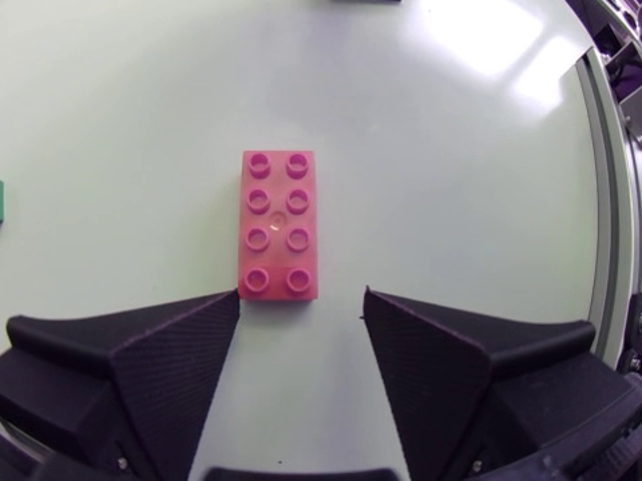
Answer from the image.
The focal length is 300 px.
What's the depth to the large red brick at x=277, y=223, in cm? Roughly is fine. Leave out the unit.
12
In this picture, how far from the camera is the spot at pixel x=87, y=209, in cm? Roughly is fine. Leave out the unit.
13
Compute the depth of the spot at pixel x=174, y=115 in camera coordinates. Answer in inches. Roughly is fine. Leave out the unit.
6
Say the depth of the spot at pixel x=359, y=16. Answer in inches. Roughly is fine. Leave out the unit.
7
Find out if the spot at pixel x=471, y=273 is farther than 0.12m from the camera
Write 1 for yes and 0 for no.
1
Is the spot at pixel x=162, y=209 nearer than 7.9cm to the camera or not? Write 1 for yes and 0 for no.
0
